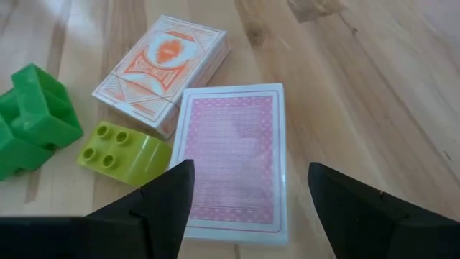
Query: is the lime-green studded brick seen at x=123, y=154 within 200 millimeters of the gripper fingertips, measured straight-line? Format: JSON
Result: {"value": true}
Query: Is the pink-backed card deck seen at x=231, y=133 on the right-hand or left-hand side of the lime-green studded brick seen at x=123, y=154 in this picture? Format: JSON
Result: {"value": "right"}
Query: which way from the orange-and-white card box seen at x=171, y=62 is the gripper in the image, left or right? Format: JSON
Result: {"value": "right"}
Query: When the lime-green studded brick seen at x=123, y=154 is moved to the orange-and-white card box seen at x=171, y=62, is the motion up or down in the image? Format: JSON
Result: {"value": "up"}
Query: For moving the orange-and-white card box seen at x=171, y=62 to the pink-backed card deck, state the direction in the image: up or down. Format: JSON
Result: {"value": "down"}
